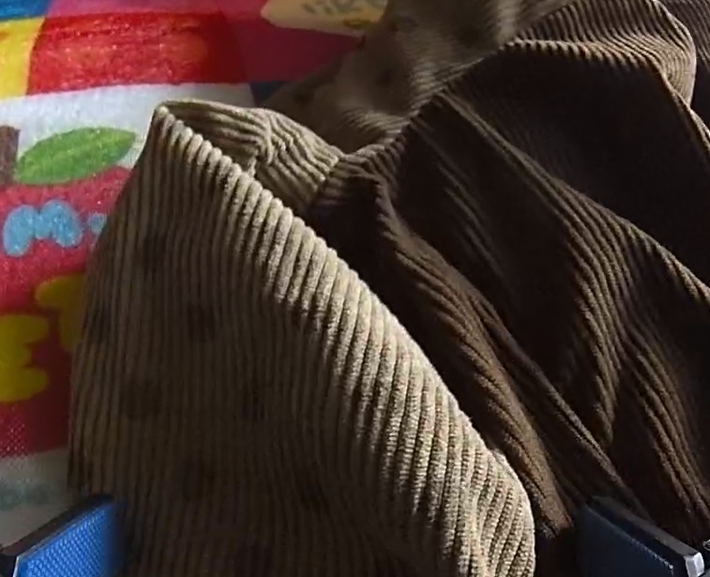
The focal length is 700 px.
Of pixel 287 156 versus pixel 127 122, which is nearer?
pixel 287 156

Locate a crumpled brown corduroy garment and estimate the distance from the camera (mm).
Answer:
[487,277], 173 mm

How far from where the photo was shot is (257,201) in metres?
0.16

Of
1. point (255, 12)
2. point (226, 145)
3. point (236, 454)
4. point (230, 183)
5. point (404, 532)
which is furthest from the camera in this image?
point (255, 12)

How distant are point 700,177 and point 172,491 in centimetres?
16.2

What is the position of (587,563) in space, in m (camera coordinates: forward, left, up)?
(0.126, -0.047, -0.054)

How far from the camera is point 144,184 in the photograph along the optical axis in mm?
171

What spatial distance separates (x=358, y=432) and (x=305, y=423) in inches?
0.49

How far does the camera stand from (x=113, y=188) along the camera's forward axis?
0.23 meters

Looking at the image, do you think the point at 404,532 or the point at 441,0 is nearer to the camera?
the point at 404,532

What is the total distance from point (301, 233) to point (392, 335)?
0.03 meters

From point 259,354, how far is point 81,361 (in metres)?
0.05

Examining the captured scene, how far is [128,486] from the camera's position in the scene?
14.1cm

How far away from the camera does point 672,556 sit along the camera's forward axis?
0.10 m

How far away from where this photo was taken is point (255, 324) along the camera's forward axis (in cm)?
14.4

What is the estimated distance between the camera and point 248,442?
14.0cm

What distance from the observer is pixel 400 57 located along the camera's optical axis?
23.2 cm

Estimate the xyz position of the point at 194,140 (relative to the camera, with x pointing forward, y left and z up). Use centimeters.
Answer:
(16.9, 4.0, 3.7)
